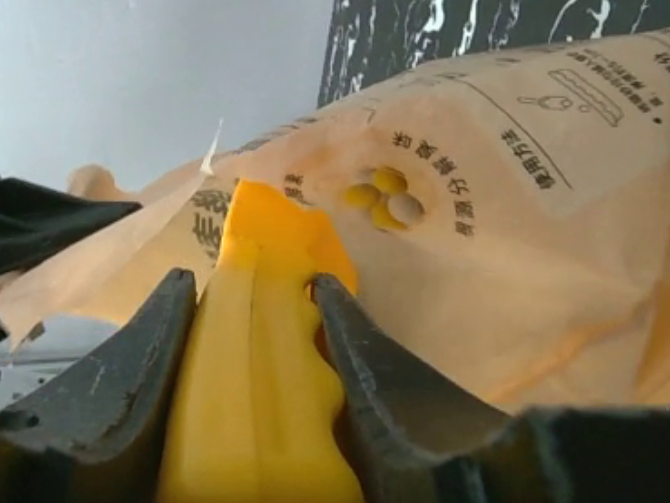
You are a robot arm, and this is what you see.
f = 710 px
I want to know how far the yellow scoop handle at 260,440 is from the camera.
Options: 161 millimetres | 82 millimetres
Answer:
82 millimetres
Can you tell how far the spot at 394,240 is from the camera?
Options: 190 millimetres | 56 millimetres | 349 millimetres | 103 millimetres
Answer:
190 millimetres
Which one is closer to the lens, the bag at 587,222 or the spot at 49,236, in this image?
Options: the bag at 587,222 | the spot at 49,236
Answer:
the bag at 587,222
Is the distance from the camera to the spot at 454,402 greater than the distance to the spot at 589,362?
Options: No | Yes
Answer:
No
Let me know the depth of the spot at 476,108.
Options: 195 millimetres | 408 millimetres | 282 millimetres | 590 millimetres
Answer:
195 millimetres
